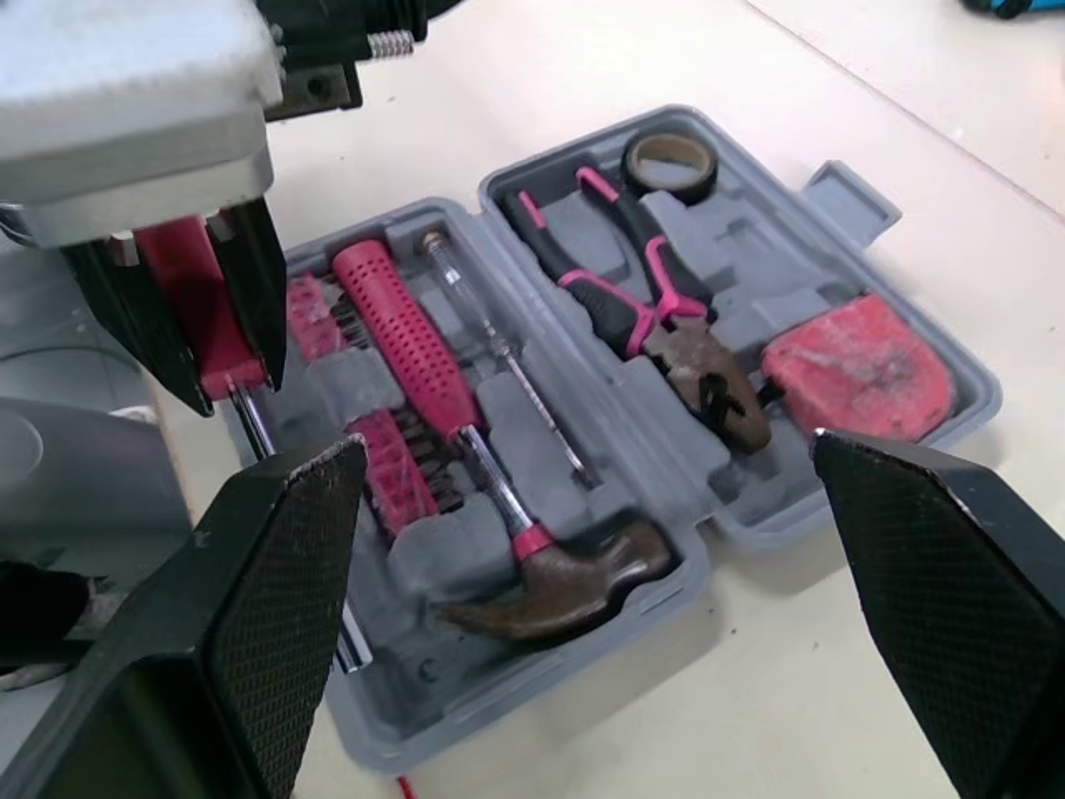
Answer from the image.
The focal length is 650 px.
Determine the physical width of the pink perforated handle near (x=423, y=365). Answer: about 0.8 inches
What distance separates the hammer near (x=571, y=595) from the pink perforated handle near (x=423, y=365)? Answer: about 3.9 inches
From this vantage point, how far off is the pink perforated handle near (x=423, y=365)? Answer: about 9.6 inches
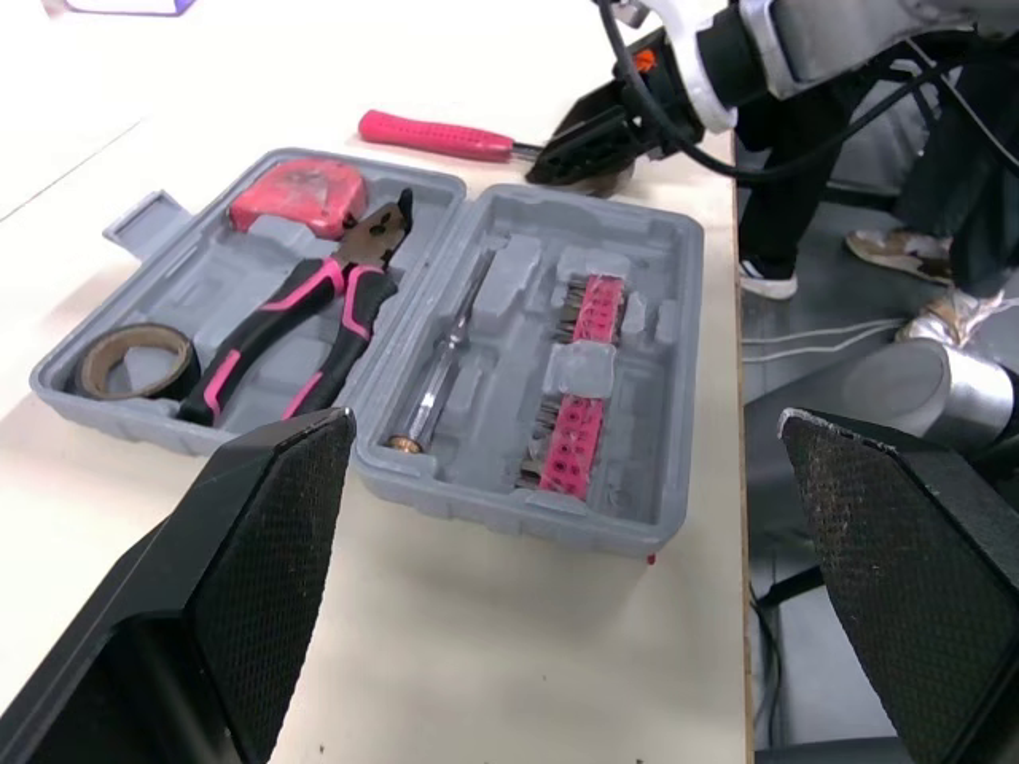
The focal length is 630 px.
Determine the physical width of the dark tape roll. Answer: about 1.8 inches
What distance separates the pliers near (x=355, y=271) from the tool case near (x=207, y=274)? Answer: about 2.8 inches
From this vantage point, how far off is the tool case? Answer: about 11.6 inches
